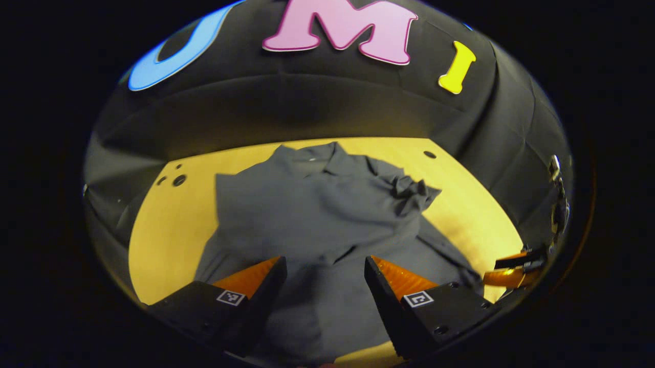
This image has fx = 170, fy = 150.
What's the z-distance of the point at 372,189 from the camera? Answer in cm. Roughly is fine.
35
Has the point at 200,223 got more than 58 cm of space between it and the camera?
No
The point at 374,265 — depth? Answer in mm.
120
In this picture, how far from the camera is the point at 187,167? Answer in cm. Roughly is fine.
40
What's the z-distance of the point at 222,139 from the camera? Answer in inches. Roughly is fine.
16
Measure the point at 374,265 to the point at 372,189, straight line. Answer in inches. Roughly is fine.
10
